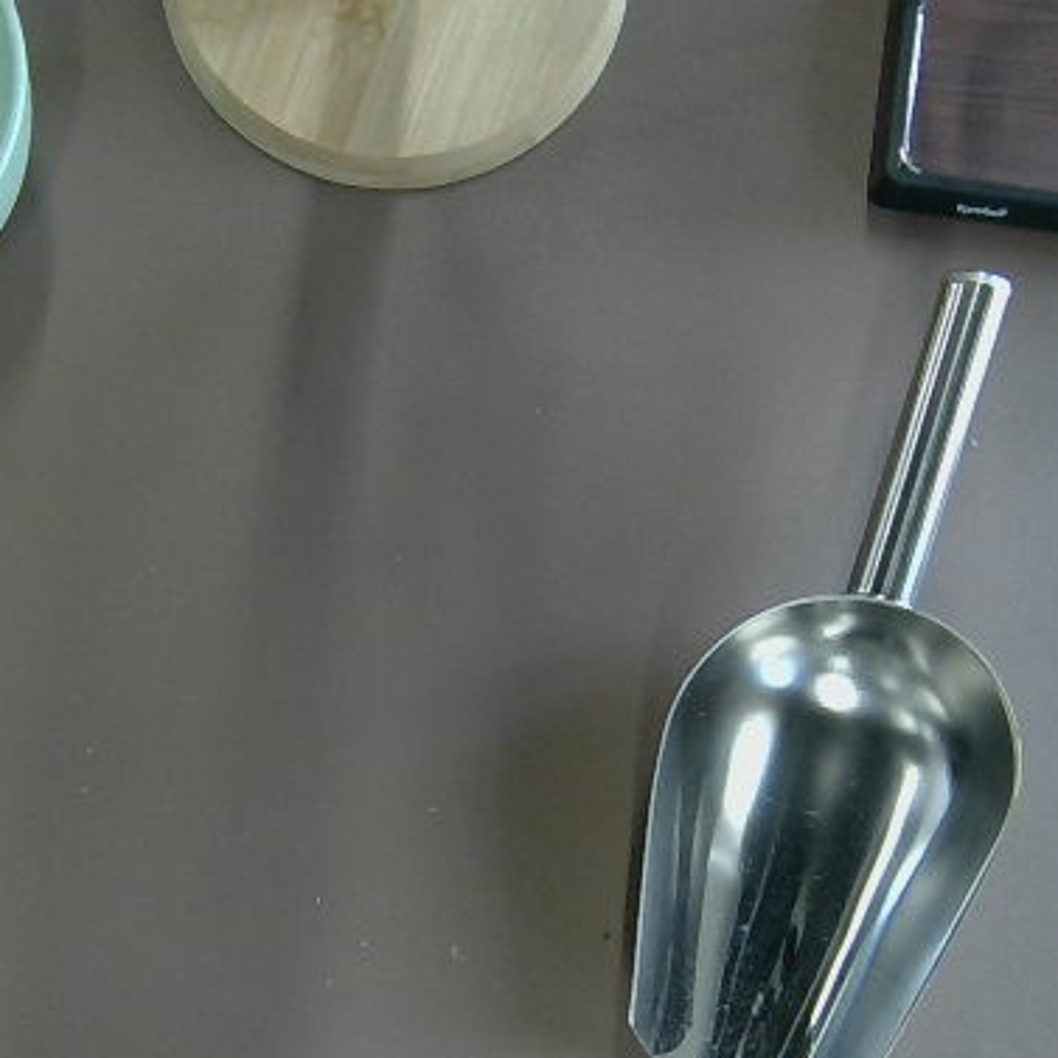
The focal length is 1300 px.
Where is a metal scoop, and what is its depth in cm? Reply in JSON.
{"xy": [837, 745], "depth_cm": 37.2}
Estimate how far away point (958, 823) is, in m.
0.36
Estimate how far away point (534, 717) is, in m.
0.40
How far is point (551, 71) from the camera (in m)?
0.41
